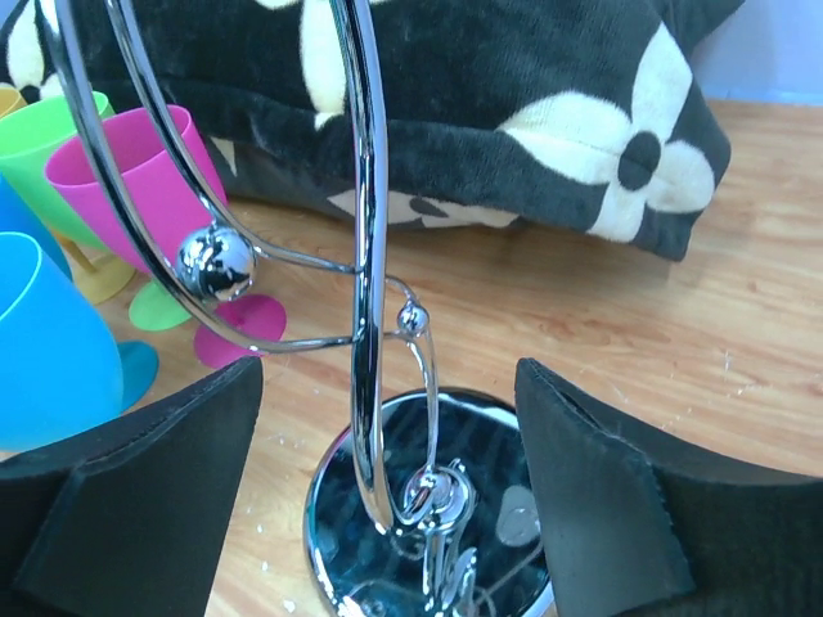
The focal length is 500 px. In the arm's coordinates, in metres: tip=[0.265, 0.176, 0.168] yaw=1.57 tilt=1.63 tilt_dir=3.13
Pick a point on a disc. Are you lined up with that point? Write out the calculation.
Disc: at (367, 568)
Going straight down, the gripper lands at: (386, 370)
Offset right in the image ≈ -0.036 m
Offset up in the image ≈ -0.014 m
Image right, in the arm's axes = (cos(yaw), sin(yaw)) = (cos(1.57), sin(1.57)) = (0.001, 1.000)
Image up, in the arm's axes = (-sin(yaw), cos(yaw)) = (-1.000, 0.001)
Move = offset right * image right + offset up * image up = -0.036 * (0.001, 1.000) + (-0.014) * (-1.000, 0.001) = (0.014, -0.036) m
New position = tip + move = (0.265, 0.176) + (0.014, -0.036) = (0.279, 0.140) m
Distance to move = sqrt(0.014^2 + (-0.036)^2) = 0.039 m
Lined up (within 0.02 m)? 0.039 >= 0.02, so no
